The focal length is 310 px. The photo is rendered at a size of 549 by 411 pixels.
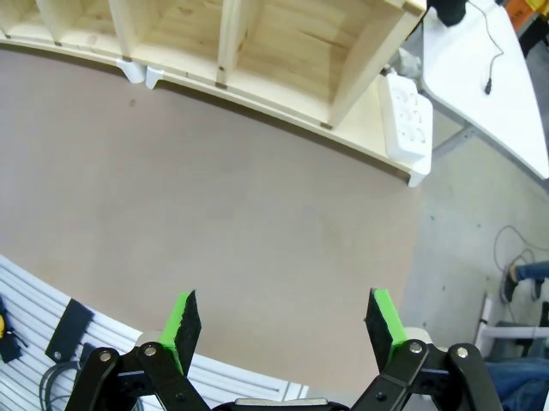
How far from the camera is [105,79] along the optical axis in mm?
516

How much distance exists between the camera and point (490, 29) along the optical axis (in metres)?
0.953

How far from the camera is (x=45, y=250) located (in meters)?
0.418

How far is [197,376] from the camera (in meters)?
0.484

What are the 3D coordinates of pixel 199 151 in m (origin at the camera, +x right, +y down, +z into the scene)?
(-0.130, -0.106, 0.520)

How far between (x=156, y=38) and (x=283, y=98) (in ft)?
0.872

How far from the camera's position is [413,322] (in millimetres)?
1469

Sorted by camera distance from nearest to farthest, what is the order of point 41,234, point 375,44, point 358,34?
point 375,44 < point 41,234 < point 358,34

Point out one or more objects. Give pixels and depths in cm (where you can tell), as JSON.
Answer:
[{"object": "white side table", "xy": [480, 112], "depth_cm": 73.5}, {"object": "cable", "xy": [488, 86]}]

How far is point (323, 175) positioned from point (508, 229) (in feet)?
6.704

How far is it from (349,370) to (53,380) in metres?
0.593

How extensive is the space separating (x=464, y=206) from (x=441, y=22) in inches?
50.11

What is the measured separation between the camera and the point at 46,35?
44.6cm

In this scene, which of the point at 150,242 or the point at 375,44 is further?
the point at 150,242

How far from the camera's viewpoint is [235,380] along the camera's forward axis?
0.493m

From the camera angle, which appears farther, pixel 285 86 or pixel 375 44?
pixel 285 86

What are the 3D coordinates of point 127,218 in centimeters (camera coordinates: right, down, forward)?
(-23.7, 1.0, 46.4)

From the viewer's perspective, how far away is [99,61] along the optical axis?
48.1 centimetres
